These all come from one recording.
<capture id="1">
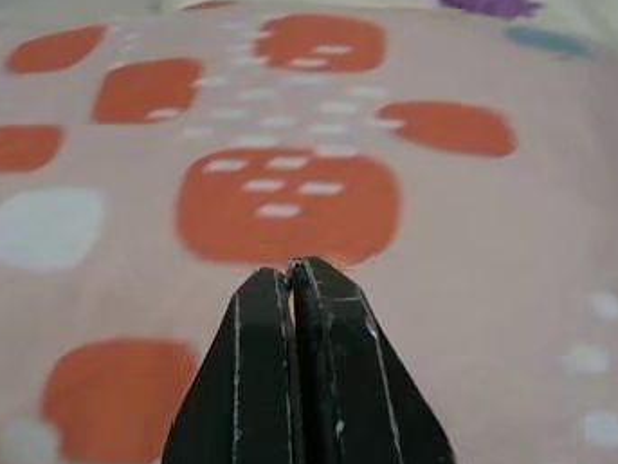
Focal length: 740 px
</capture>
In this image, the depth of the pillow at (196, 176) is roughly 0.324 meters.
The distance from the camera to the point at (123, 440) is 0.274 meters.
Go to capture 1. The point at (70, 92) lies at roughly 0.382 meters from the camera.
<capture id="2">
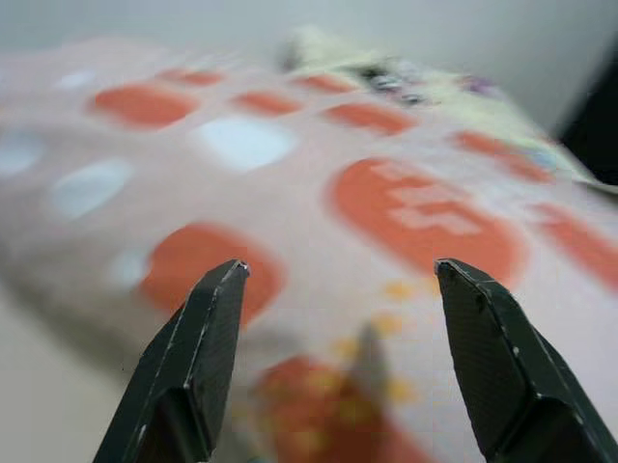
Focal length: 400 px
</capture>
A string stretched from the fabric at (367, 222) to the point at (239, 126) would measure 0.127 meters.
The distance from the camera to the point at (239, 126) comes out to 0.261 meters.
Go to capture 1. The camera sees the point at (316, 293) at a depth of 0.090 meters.
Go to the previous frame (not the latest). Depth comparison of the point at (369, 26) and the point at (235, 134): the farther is the point at (369, 26).
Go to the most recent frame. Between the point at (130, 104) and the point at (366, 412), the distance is 0.248 meters.
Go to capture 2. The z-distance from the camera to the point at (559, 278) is 0.159 meters.
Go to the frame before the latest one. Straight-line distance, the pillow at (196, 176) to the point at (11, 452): 0.137 meters.
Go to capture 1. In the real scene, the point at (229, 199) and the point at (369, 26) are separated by 0.150 meters, point to point.
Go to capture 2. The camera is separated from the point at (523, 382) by 0.068 meters.
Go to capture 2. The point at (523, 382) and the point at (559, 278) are 0.112 meters apart.
